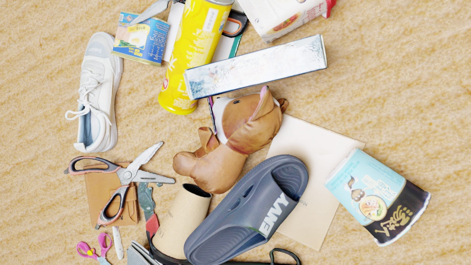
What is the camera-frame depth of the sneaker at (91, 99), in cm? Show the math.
Edge pixels: (98, 32), (89, 152)
True span parallel to the image plane ~ 23.8 cm
Apparent span = sqrt((98 - 89)**2 + (152 - 32)**2) = 120 px
Focal length ~ 340 px
Depth = focal length * true span / apparent span = 340 * 23.8 / 120 = 67.4 cm
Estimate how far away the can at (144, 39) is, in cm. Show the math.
Edge pixels: (116, 32), (165, 43)
True span parallel to the image plane ~ 9.5 cm
Apparent span = sqrt((165 - 116)**2 + (43 - 32)**2) = 50 px
Depth = focal length * true span / apparent span = 340 * 9.5 / 50 = 64.6 cm
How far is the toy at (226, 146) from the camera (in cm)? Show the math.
Edge pixels: (268, 87), (196, 184)
True span parallel to the image plane ~ 19.9 cm
Apparent span = sqrt((268 - 196)**2 + (184 - 87)**2) = 121 px
Depth = focal length * true span / apparent span = 340 * 19.9 / 121 = 55.9 cm
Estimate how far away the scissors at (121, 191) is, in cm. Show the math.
Edge pixels: (94, 226), (175, 181)
True span parallel to the image plane ~ 18.3 cm
Apparent span = sqrt((175 - 94)**2 + (226 - 181)**2) = 93 px
Depth = focal length * true span / apparent span = 340 * 18.3 / 93 = 66.9 cm
